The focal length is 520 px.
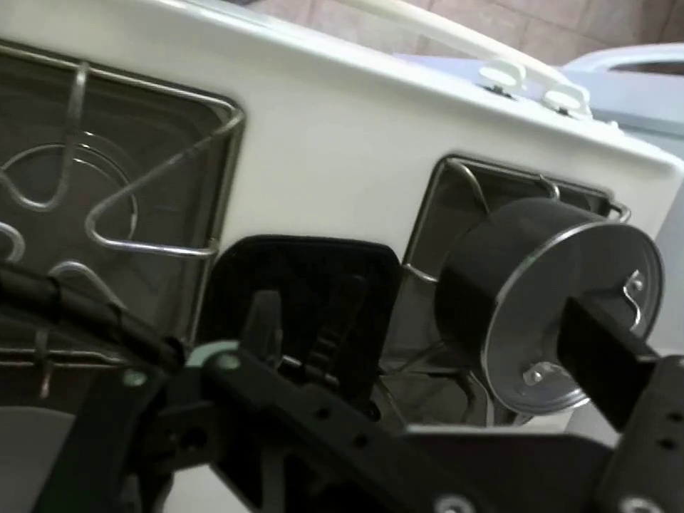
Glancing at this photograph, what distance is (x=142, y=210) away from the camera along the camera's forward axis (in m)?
0.375

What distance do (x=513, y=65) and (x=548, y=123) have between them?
0.294ft

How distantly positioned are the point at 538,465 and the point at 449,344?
369 mm

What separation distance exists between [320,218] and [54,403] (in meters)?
0.256

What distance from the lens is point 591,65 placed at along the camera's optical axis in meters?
0.825

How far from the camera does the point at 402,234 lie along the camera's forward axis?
464mm

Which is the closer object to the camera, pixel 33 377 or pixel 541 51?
pixel 33 377

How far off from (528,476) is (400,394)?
45.3 cm

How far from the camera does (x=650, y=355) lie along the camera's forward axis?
130 millimetres

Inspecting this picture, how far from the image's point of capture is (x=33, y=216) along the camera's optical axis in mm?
350

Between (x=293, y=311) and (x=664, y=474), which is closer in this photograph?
(x=664, y=474)

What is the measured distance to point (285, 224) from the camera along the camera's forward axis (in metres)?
0.420

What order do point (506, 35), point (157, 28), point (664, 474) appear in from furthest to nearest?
point (506, 35), point (157, 28), point (664, 474)

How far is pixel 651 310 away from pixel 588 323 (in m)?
0.335

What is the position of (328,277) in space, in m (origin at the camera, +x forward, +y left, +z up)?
(0.444, 0.012, -0.018)

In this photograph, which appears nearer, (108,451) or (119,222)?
(108,451)

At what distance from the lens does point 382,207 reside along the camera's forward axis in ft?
1.466

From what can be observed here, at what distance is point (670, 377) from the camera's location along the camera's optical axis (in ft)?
0.374

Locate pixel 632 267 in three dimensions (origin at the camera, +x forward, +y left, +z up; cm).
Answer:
(41.1, -22.2, -0.9)

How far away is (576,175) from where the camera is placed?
51.1cm

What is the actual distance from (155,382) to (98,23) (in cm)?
30.2

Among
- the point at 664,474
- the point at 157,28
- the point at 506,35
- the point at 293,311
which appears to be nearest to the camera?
the point at 664,474

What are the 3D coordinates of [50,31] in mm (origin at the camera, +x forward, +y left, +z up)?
(318, 181, 140)
